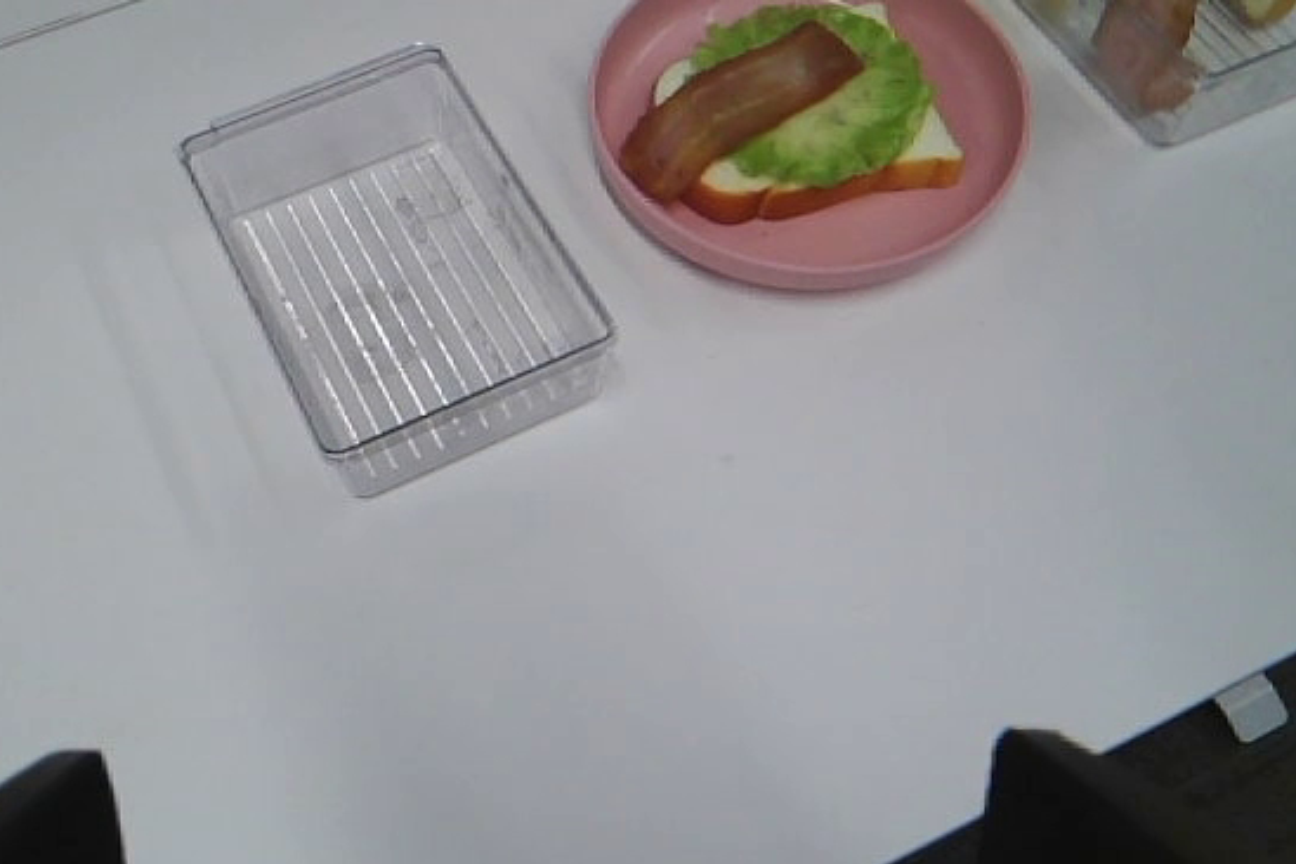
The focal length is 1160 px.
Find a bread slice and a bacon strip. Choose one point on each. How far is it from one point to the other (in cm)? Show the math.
Bread slice: pixel (730, 199), depth ≈ 54.6 cm
Bacon strip: pixel (751, 93), depth ≈ 55.0 cm
Offset in the image plane ≈ 5.2 cm
Depth offset = 55.0 − 54.6 = 0.4 cm
Total distance = √(offset in the image plane² + depth offset²) = √(5.2² + 0.4²) = 5.2 cm
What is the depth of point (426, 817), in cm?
44.2
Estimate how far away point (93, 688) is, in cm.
46.8
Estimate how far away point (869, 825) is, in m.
0.436
